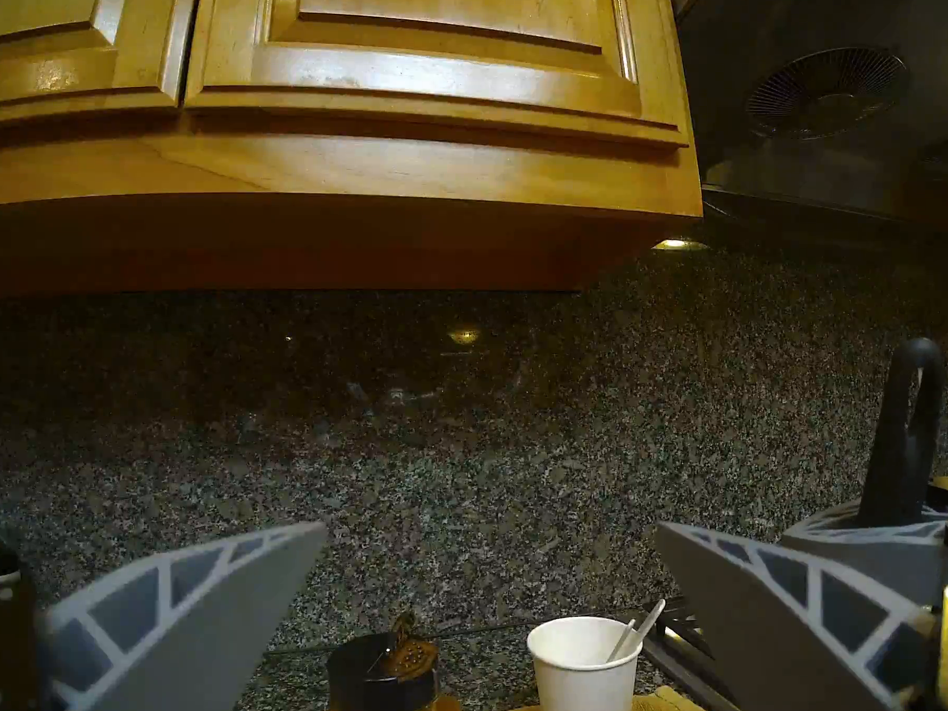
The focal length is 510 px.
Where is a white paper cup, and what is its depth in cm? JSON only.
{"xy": [584, 699], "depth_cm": 34.2}
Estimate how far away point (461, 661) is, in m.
0.58
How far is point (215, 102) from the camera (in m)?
0.34
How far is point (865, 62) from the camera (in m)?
0.49
